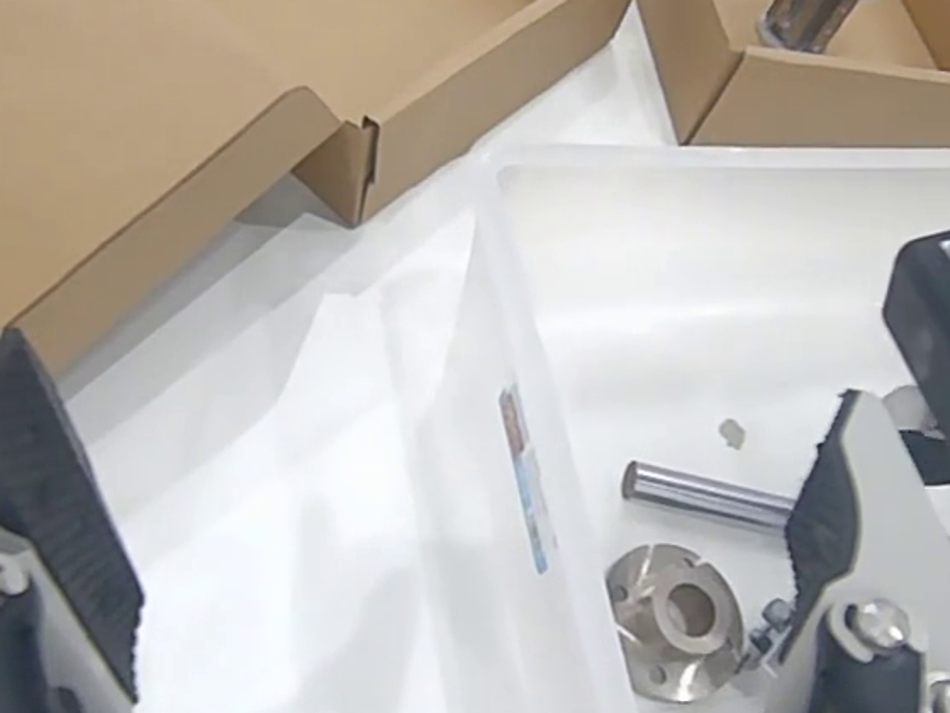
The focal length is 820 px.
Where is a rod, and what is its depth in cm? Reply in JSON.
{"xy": [696, 486], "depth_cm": 31.7}
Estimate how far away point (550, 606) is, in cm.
29.3
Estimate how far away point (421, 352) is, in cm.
33.6
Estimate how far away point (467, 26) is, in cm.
42.9
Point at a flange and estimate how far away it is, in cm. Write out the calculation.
Pixel: (674, 615)
Endpoints: (659, 544), (700, 704)
Size in pixels = sqrt((700 - 659)**2 + (704 - 544)**2) = 165 px
Physical size ~ 5.6 cm
Distance = focal length * physical size / size in pixels = 820 * 5.6 / 165 = 27.8 cm
